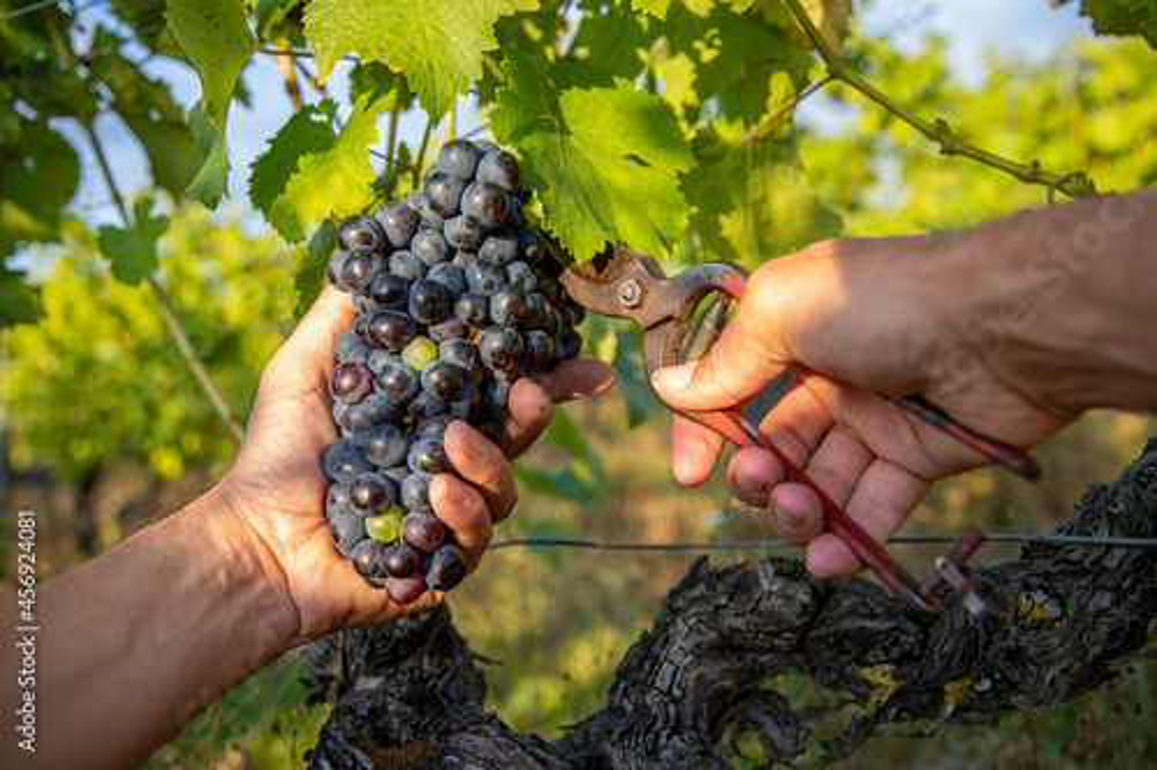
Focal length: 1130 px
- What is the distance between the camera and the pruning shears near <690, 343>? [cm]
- 45.9 cm.
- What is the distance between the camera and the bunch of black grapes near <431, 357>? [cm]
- 42.5 cm.
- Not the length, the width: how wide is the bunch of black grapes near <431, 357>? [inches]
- 3.4 in.
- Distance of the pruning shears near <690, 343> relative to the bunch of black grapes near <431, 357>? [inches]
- 4.2 in.
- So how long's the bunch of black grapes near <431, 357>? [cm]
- 17.0 cm.
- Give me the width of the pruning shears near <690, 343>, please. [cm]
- 6.2 cm.
